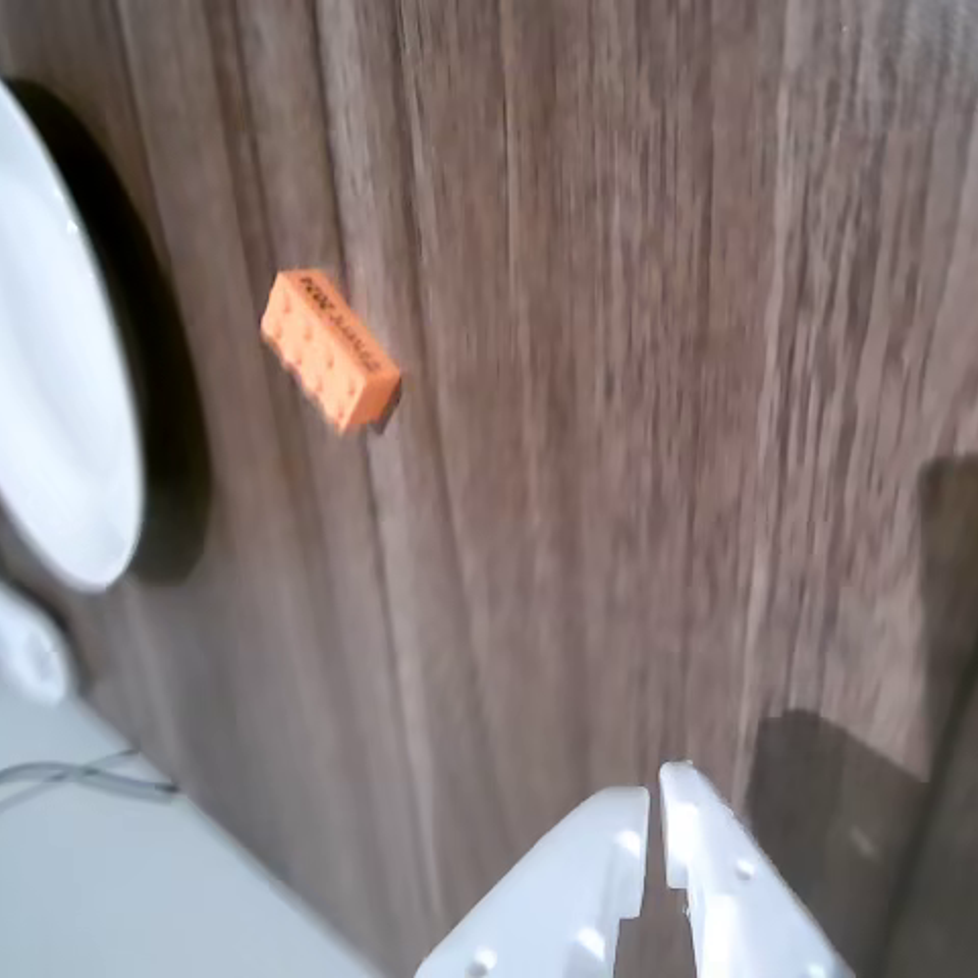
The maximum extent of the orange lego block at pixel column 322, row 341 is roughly 40 millimeters.
